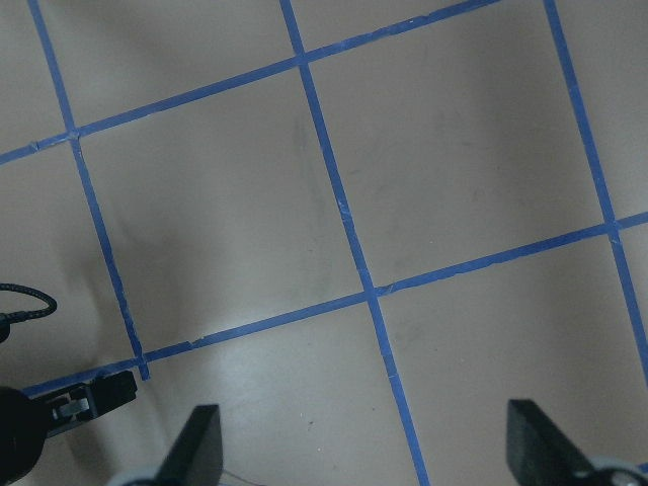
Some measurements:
Is the surface at (529, 424) nearer the camera than the surface at (282, 318) is? (Y/N)

Y

Please report the distance between the lens and the surface at (510, 314). (Unit: inches) Roughly is fine. Use a full sentence.

In this image, the depth of the surface at (510, 314) is roughly 18 inches.

From where this photo was taken, how far away is the surface at (90, 129) (inches)? Roughly is fine. Use a full sentence.

The distance from the camera to the surface at (90, 129) comes out to 19 inches.

The surface at (510, 314) is how far from the surface at (74, 70) (inches)? Roughly is fine. Use a full sentence.

Taking depth into account, the surface at (74, 70) and the surface at (510, 314) are 20 inches apart.

How far is the surface at (74, 70) from me, looking through this camera (inches)? Roughly is fine. Use a full sentence.

The camera sees the surface at (74, 70) at a depth of 19 inches.

